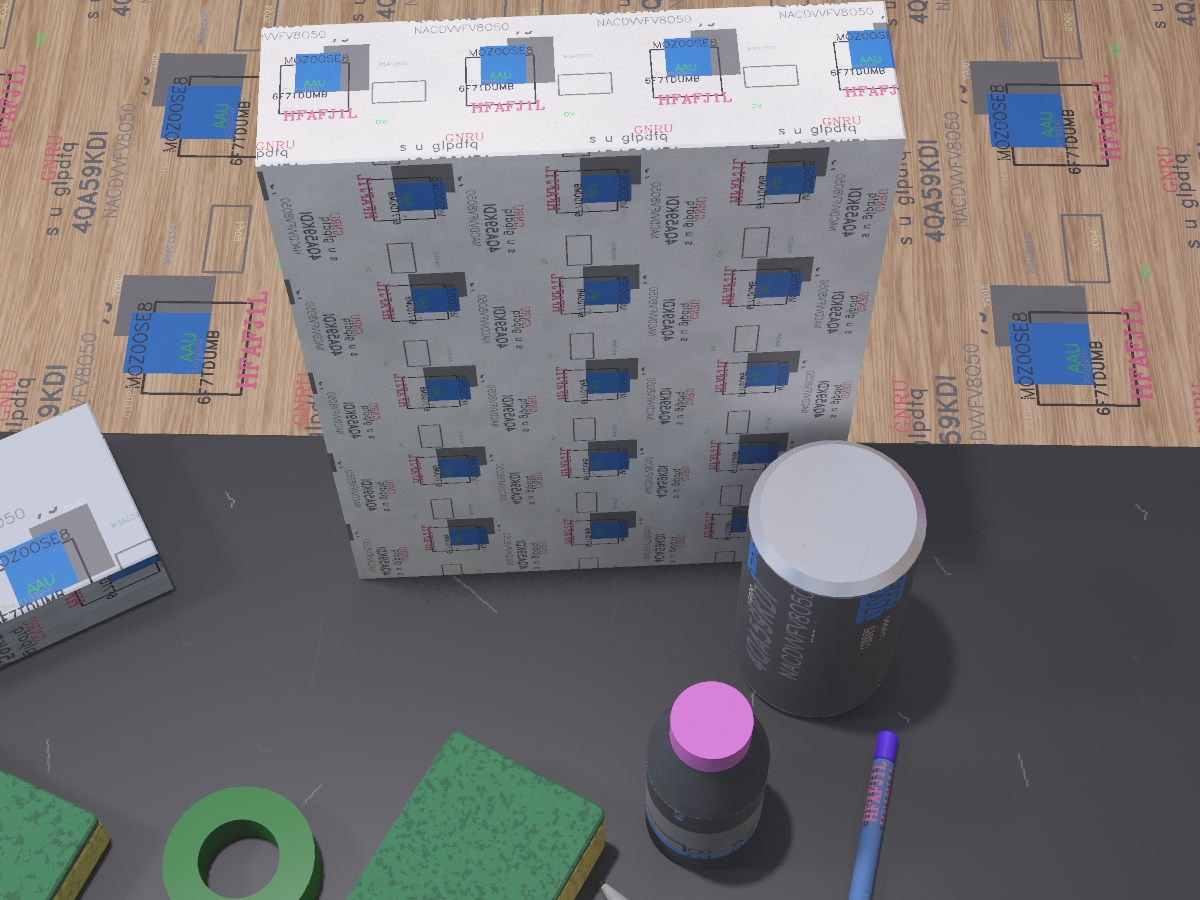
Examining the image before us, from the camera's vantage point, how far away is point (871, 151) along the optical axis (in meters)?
0.633

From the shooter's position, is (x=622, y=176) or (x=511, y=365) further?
(x=511, y=365)

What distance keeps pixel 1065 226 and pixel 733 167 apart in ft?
4.609

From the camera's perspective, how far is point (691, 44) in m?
0.646

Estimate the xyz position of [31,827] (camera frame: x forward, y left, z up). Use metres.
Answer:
(0.793, 0.222, -0.147)

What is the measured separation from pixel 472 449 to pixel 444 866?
6.25 inches

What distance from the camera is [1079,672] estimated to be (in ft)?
2.790

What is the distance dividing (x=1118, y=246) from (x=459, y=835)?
1352mm

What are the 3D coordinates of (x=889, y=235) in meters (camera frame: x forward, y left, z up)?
(1.970, -0.281, 0.208)

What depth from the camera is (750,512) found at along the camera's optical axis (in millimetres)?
755

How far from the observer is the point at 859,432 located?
186.1 cm

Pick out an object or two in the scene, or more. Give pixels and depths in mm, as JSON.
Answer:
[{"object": "bottle", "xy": [706, 777], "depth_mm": 739}, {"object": "can", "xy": [826, 575], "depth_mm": 738}]

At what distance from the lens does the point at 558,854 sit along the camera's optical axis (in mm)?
773

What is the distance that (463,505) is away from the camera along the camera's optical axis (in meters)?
0.821

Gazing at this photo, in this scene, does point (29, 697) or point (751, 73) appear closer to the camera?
point (751, 73)

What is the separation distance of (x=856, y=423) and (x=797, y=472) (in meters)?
1.118

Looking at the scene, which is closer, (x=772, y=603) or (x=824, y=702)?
(x=772, y=603)

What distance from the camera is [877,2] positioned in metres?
0.654
